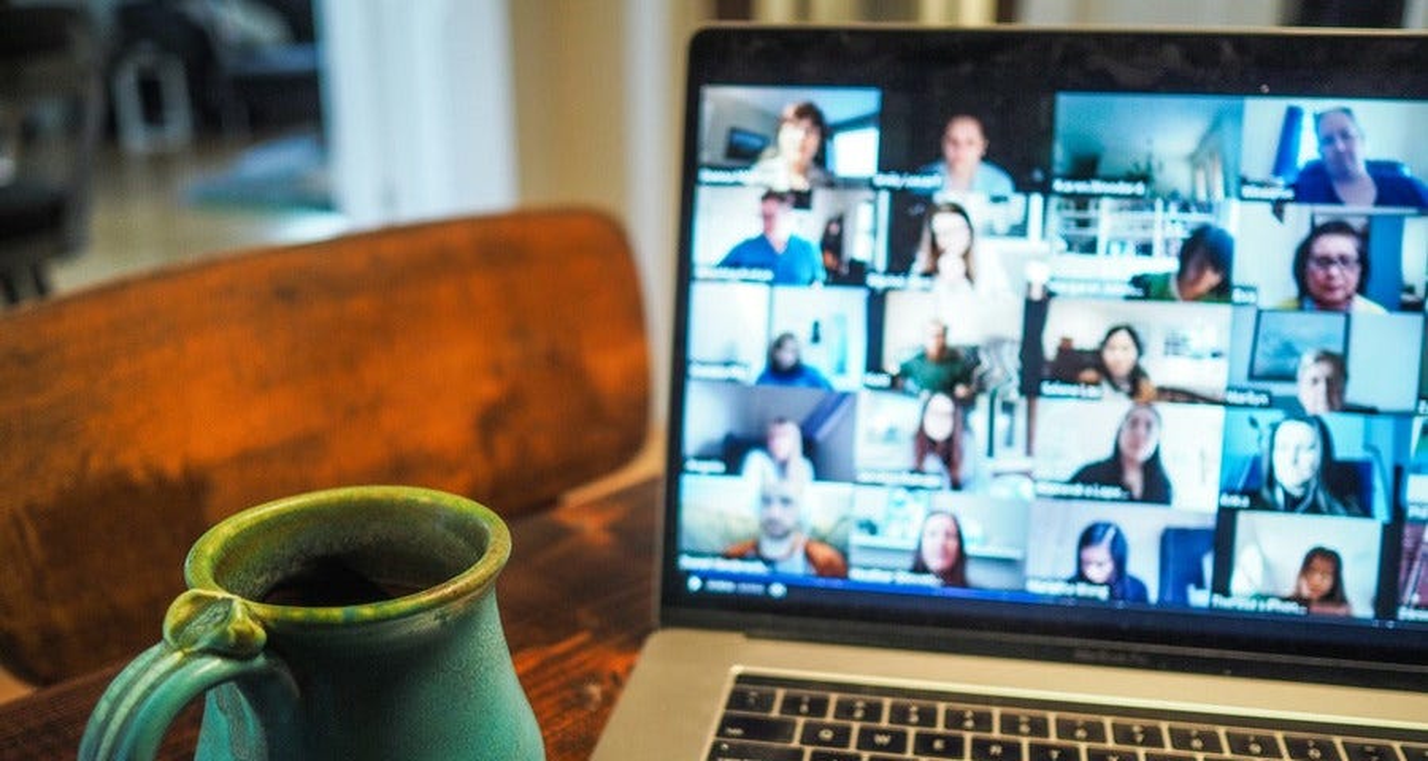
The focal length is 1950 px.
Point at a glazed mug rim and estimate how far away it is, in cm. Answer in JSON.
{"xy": [327, 504], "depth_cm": 53.0}
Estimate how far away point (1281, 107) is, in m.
0.62
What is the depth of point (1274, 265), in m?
0.62
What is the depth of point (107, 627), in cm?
76.7
